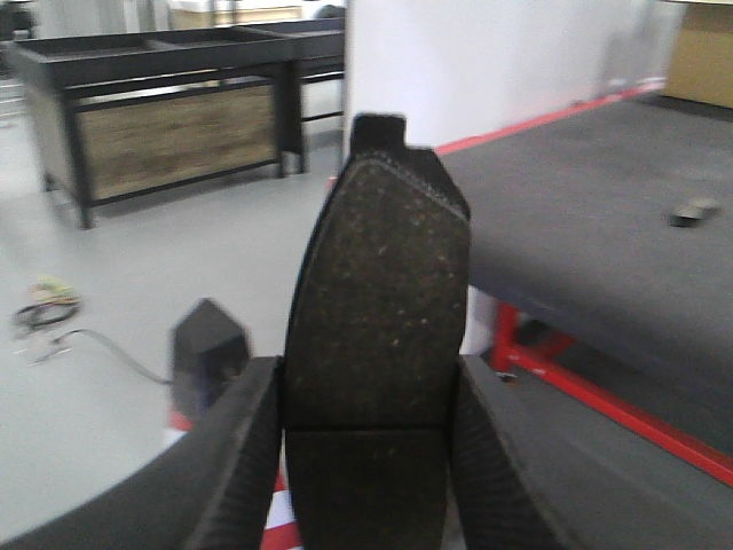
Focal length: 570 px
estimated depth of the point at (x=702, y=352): 62.6 cm
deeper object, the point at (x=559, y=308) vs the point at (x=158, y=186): the point at (x=158, y=186)
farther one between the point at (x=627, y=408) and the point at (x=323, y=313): the point at (x=627, y=408)
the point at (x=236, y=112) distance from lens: 312.9 cm
